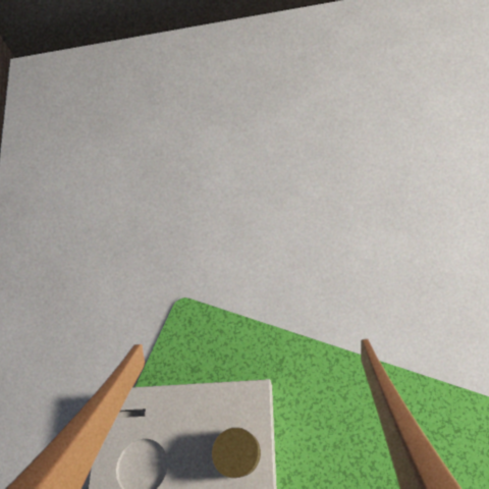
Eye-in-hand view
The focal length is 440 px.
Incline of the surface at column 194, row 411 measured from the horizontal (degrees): 0 degrees
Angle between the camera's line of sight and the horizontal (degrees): 62 degrees
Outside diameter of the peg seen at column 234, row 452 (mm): 29 mm
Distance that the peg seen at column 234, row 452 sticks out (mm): 24 mm
